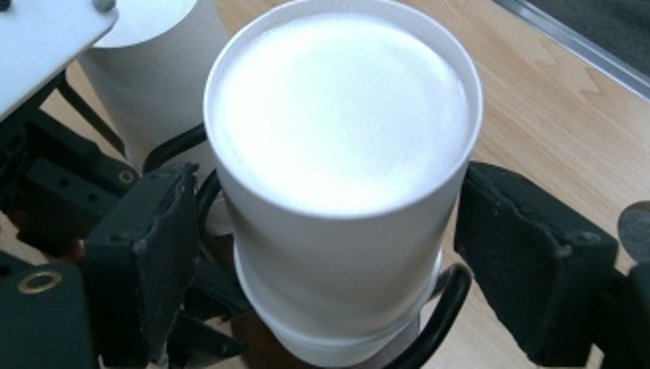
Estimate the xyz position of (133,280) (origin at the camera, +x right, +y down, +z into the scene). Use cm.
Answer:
(-2.9, 1.5, 6.4)

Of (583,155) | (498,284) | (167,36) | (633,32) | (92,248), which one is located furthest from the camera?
(633,32)

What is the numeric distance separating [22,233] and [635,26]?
146.8cm

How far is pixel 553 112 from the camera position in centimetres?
31.7

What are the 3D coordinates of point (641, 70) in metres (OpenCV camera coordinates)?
(0.792, -0.288, 1.130)

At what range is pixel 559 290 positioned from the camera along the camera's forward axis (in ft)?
0.23

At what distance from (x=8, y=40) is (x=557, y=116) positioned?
327 millimetres

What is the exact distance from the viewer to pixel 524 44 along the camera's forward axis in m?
0.34

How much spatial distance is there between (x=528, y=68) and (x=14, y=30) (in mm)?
336

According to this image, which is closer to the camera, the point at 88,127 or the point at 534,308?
the point at 534,308

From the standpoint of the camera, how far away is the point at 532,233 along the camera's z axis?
0.07 m

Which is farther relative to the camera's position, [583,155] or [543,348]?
[583,155]

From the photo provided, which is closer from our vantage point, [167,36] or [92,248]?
[92,248]

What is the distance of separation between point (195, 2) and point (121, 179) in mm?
68

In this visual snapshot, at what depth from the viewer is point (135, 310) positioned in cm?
6.6

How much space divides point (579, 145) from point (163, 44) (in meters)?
0.28

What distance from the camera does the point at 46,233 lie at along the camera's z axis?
0.14 m

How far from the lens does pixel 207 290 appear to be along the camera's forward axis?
0.15m

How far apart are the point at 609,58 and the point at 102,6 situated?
51.59 inches

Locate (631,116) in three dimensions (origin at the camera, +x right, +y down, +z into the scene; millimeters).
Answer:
(213, -48, 314)

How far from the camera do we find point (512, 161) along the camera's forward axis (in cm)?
30.0

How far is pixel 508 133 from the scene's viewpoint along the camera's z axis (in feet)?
1.01

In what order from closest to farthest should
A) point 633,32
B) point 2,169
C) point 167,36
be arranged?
point 2,169 → point 167,36 → point 633,32
